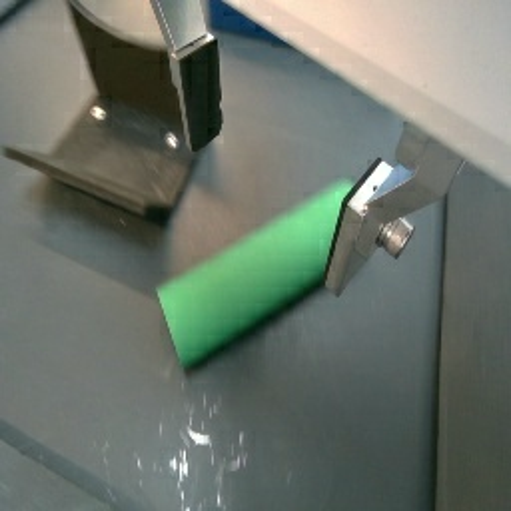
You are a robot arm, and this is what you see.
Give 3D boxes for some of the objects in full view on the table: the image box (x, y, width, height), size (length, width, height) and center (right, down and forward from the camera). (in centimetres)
1. green cylinder: [158, 182, 193, 185]; [14.4, 4.0, 2.9]; [1.1, 0.9, 21.4] cm

